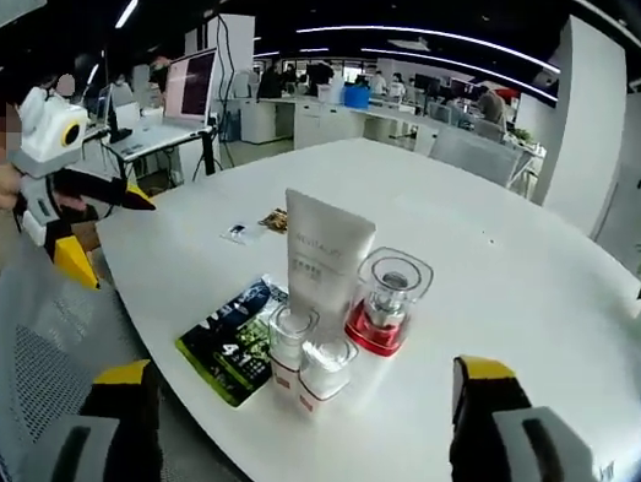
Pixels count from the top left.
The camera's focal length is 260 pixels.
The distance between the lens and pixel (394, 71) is 4497 millimeters.
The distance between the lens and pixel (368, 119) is 2848 millimeters.
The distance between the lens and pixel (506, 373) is 71 millimeters.
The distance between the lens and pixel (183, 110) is 652 millimeters.
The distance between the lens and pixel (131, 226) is 436 millimeters.
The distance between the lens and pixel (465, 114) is 3114 millimeters.
